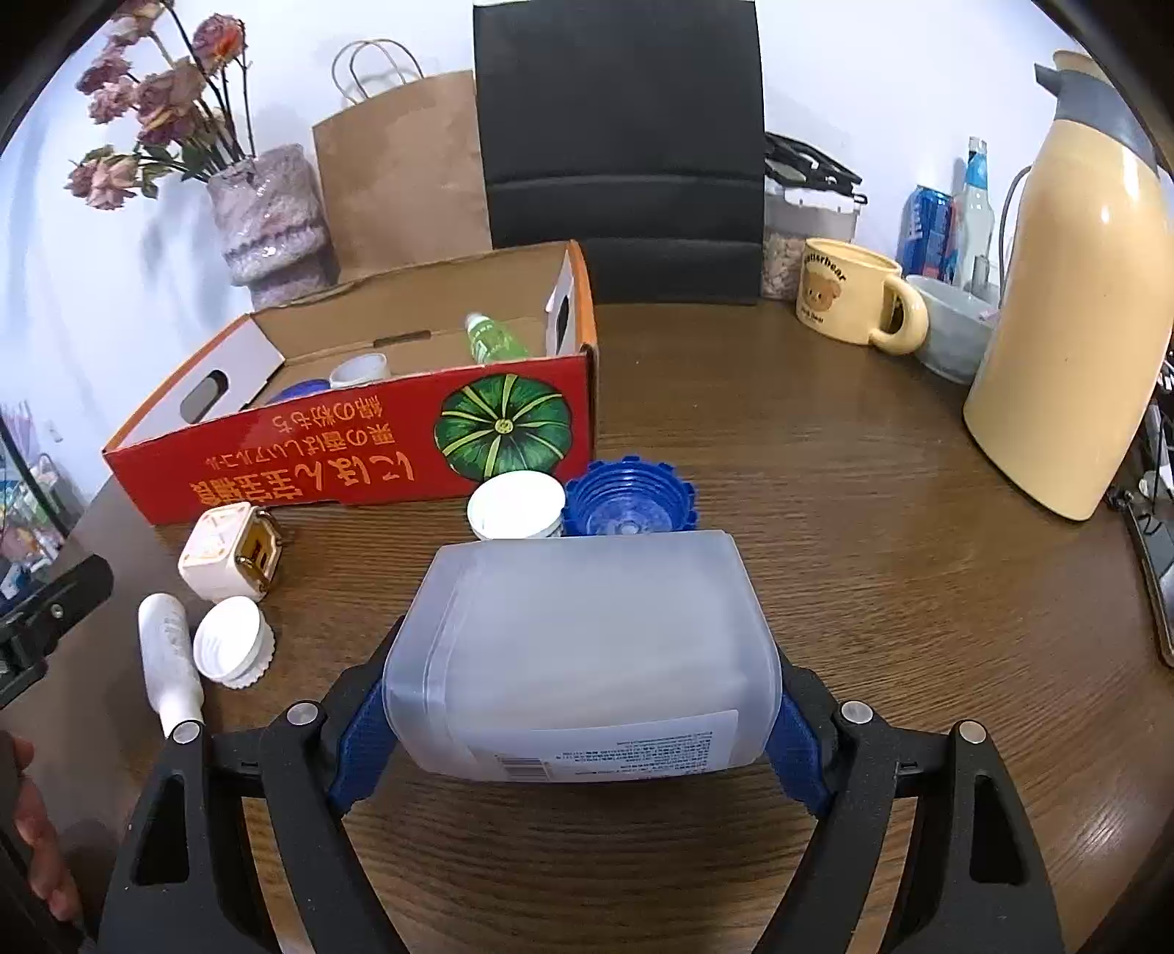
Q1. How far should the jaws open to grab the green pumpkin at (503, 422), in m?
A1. 0.057 metres

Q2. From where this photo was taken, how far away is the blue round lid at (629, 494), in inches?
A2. 7.2 inches

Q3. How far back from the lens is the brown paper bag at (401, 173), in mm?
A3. 343 millimetres

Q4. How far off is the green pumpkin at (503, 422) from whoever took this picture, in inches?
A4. 7.1 inches

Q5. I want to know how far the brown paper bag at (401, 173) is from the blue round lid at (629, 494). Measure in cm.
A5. 41.6 centimetres

